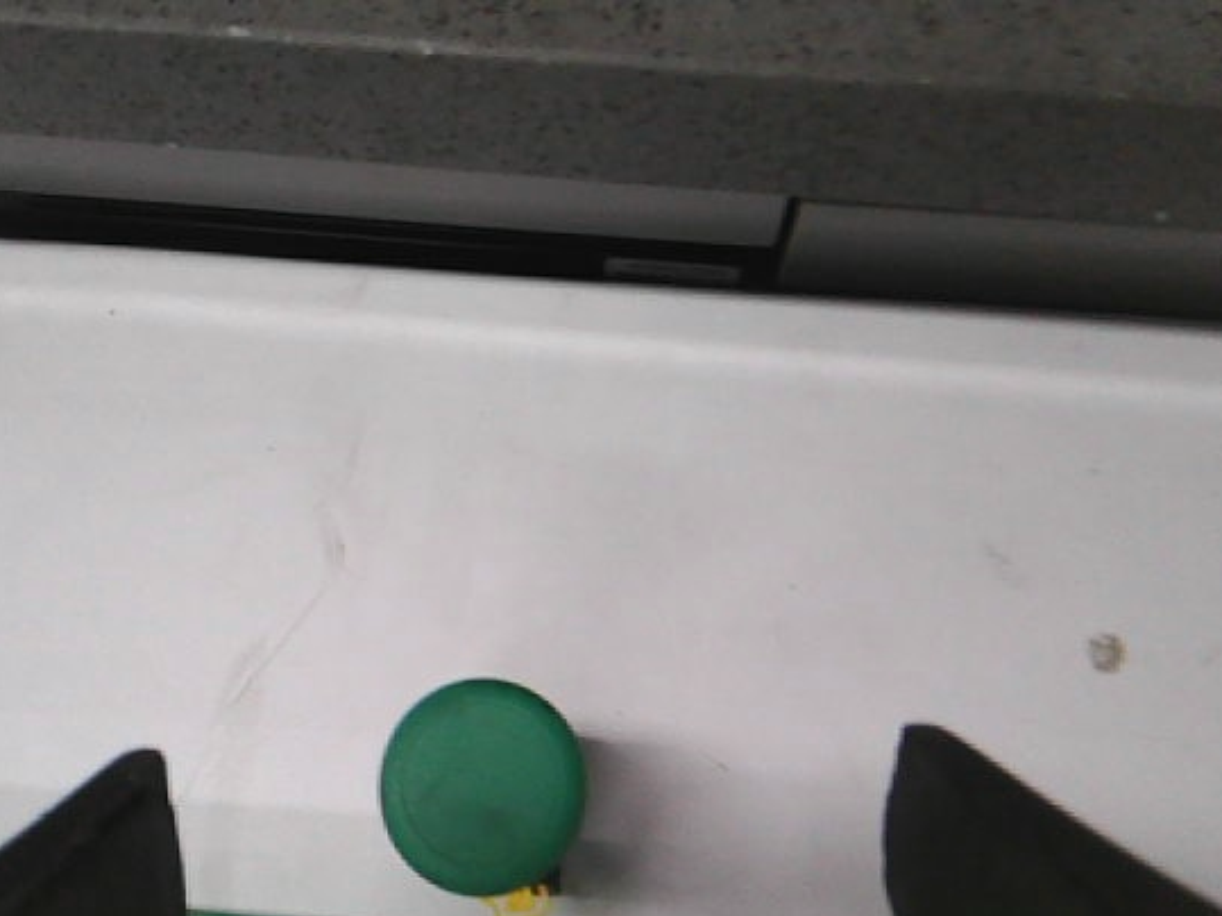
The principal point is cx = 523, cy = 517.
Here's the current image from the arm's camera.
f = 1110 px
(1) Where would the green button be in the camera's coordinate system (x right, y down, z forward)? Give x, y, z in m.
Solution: (-0.007, 0.047, 0.202)
